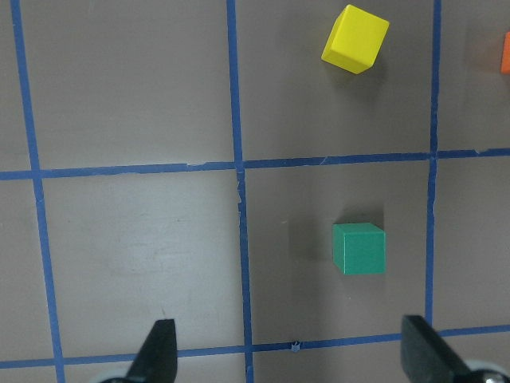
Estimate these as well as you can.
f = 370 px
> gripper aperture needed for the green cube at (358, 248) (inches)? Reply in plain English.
A gripper closing on the green cube at (358, 248) needs an opening of about 2.5in.
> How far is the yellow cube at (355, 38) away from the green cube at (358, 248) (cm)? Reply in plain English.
distance from the yellow cube at (355, 38) to the green cube at (358, 248) is roughly 22.6cm
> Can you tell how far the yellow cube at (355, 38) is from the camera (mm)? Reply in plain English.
Along the camera's viewing axis, the yellow cube at (355, 38) is 386mm out.
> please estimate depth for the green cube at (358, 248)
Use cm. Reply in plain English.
In camera coordinates, the green cube at (358, 248) has a depth of 41.6cm.
